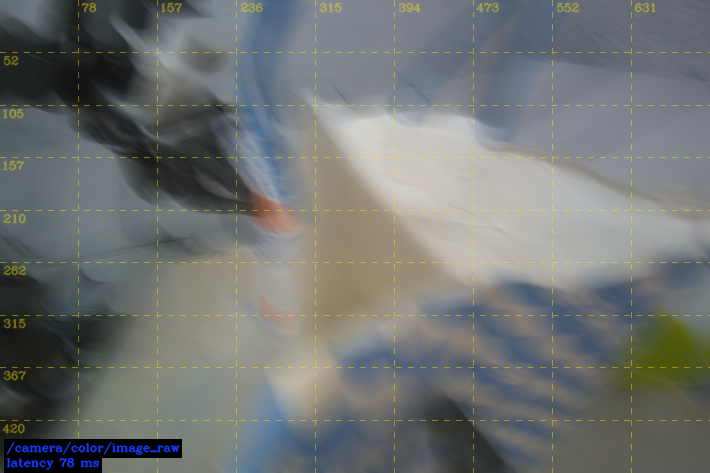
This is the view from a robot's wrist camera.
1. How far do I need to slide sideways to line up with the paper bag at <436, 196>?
5.4 cm right
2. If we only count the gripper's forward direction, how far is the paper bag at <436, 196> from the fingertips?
12.6 cm
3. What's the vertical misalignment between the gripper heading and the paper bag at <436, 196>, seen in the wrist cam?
3.6 cm up
